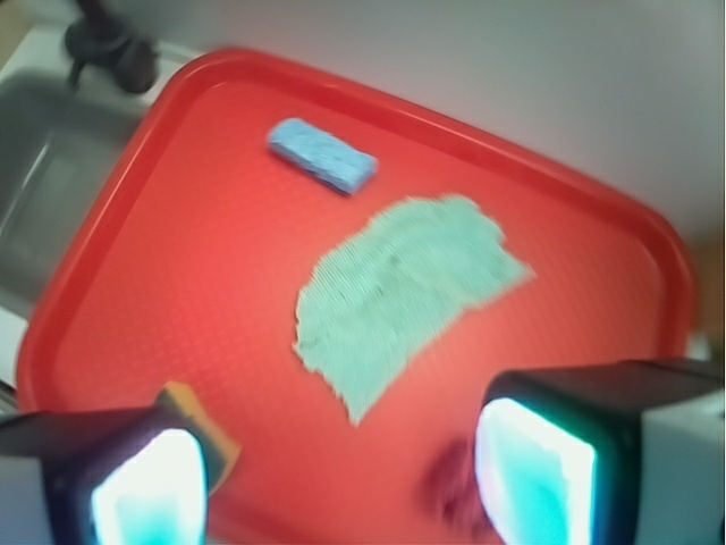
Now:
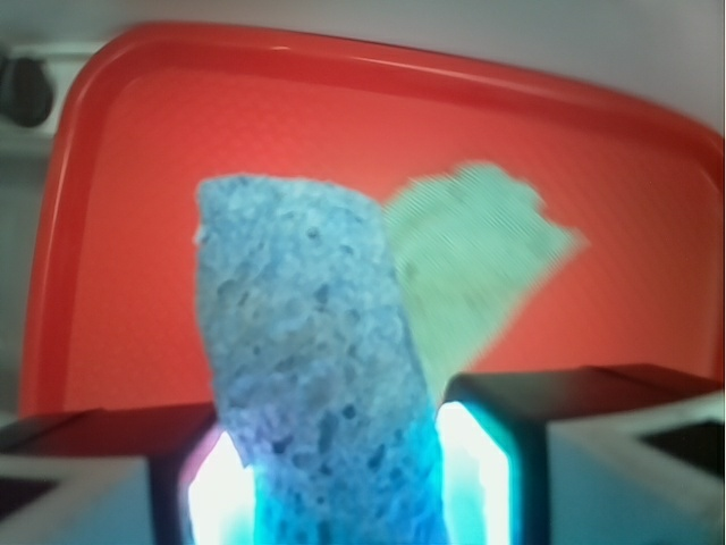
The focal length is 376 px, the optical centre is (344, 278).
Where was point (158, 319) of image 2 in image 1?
[186, 256]
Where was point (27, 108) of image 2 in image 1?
[135, 79]
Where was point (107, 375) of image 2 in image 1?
[129, 291]
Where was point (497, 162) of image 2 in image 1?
[474, 200]
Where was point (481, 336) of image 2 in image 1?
[440, 326]
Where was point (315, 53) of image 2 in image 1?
[358, 96]
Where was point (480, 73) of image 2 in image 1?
[472, 135]
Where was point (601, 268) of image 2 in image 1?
[544, 295]
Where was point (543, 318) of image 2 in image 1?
[492, 323]
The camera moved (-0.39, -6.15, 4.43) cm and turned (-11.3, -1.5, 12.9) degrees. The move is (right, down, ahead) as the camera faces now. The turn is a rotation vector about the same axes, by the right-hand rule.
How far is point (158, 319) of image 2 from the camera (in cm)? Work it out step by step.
Match in image 1: (186, 256)
Lens distortion: small
Corrected for the turn = (186, 256) rotated by (11.3, 1.5, -12.9) degrees = (185, 217)
Parallax in y = 217 - 319 = -102 px
Pixels from centre = 217 - 278 = -61 px
Depth = (focal length * move down - pixels from centre * move ahead) / parallax = (376 * (-6.15) - (-61) * 4.43) / (-102) = (-2312.4 - (-270.23)) / (-102) = -2042.17 / (-102) = 20.0 cm
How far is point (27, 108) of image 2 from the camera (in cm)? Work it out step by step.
Match in image 1: (135, 79)
Lens distortion: too large to triangulate
Estimated depth: about 18.5 cm
